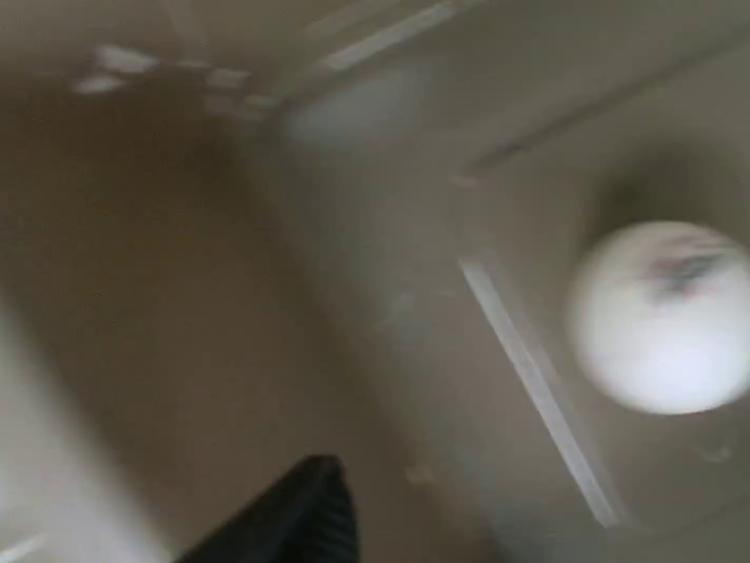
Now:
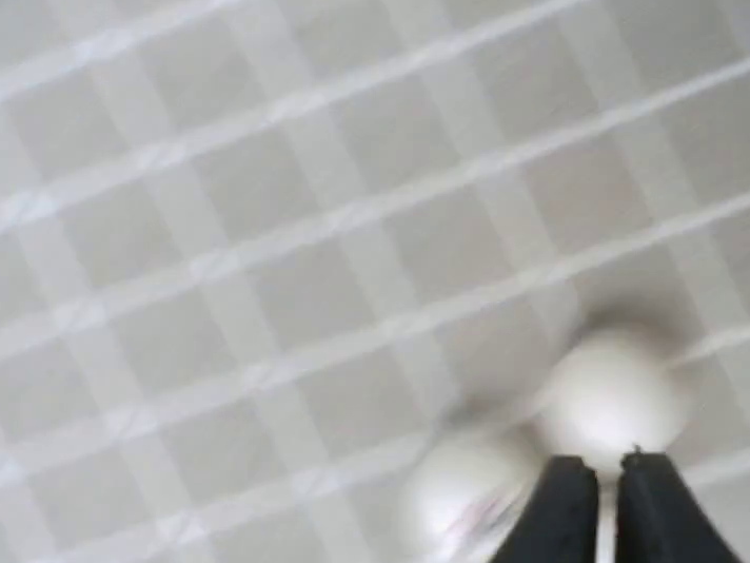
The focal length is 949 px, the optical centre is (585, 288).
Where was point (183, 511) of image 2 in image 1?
out of view
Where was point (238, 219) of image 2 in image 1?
out of view
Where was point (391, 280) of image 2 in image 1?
out of view
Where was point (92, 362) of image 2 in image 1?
out of view
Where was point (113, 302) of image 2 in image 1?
out of view
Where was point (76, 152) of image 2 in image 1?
out of view
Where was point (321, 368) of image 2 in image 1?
out of view
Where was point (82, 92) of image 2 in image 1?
out of view
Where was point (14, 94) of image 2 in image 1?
out of view
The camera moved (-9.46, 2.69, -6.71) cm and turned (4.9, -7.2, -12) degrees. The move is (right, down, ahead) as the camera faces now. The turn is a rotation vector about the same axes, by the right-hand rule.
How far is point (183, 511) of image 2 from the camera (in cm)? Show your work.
Match in image 1: out of view, so can't triangulate
Depth ≈ 29.3 cm
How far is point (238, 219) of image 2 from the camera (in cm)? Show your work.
Match in image 1: out of view, so can't triangulate
Depth ≈ 28.6 cm
